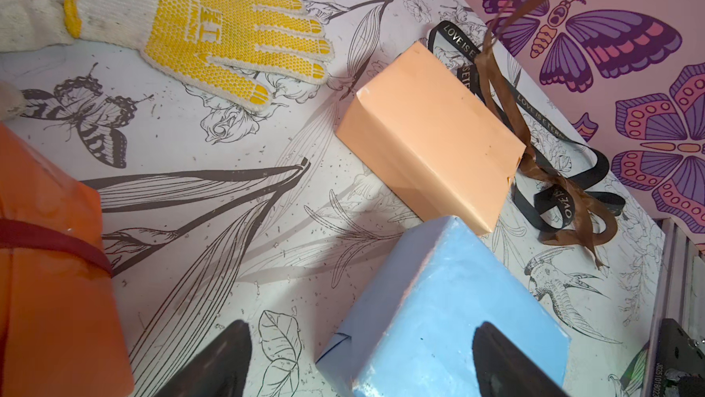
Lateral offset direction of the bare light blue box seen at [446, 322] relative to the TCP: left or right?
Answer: Right.
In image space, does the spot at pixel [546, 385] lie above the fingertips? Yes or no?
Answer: No.
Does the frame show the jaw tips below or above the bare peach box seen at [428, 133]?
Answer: Below.
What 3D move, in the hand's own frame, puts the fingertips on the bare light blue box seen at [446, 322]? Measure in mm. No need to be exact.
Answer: 52 millimetres right, then 61 millimetres down, then 52 millimetres forward.
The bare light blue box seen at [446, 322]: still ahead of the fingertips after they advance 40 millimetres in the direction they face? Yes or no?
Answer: Yes.
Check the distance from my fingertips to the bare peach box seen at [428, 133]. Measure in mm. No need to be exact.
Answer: ~192 millimetres.
